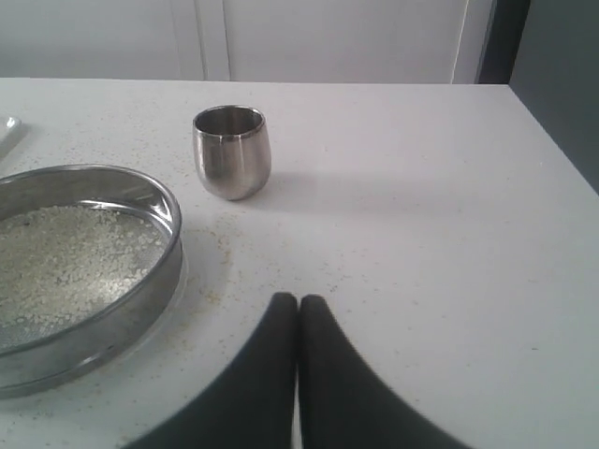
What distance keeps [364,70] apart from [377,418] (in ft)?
3.45

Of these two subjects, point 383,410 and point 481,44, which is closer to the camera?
point 383,410

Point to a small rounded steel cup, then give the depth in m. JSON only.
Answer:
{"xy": [232, 149], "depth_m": 0.412}

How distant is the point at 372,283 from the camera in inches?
14.25

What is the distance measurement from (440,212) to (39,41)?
1014mm

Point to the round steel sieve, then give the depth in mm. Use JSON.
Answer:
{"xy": [80, 270], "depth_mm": 379}

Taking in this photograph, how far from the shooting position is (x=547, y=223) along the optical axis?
0.42 metres

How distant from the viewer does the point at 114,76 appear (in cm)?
108.7

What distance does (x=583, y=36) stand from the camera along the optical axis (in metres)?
0.68

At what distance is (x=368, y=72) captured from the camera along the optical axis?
3.460ft

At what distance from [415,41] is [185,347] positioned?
0.89 metres

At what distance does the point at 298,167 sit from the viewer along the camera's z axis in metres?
0.50

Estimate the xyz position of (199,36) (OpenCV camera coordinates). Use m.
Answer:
(-0.218, -0.373, 1.026)

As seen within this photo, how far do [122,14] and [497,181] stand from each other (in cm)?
87.9

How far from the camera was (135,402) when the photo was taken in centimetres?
28.6

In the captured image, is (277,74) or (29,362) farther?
(277,74)

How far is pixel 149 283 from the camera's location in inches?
12.31

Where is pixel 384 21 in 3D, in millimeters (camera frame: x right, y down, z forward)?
(183, -390, 992)

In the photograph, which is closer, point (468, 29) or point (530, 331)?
point (530, 331)
